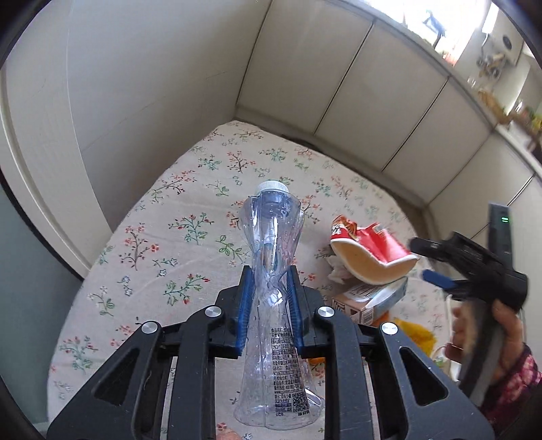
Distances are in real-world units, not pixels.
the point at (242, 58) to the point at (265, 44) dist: 13 cm.
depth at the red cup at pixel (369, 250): 24 cm.
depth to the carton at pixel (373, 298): 21 cm.
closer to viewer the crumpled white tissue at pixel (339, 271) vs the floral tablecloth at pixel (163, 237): The floral tablecloth.
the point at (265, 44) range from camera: 63 cm.
